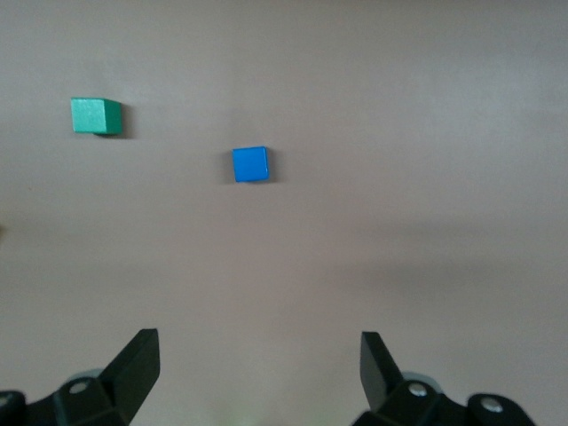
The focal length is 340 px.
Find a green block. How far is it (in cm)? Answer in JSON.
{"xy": [98, 115], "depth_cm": 49.5}
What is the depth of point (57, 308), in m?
0.601
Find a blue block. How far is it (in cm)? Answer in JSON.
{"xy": [249, 160], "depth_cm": 51.3}
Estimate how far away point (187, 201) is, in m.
0.570
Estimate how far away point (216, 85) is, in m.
0.537
